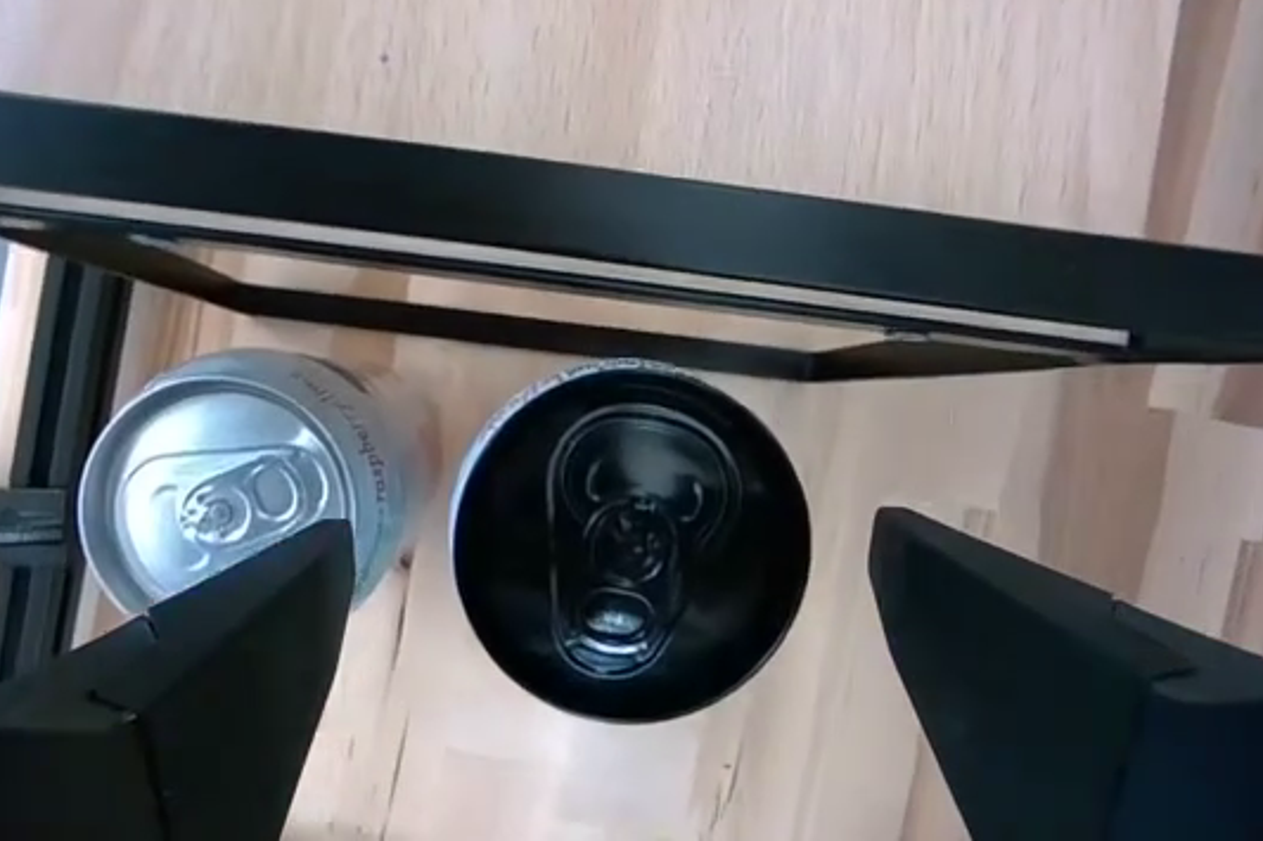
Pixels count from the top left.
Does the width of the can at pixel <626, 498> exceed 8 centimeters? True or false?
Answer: False
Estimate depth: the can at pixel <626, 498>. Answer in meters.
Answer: 0.114
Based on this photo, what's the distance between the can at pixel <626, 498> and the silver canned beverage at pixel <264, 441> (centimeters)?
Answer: 7.2
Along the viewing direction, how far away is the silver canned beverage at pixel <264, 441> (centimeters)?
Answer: 14.6
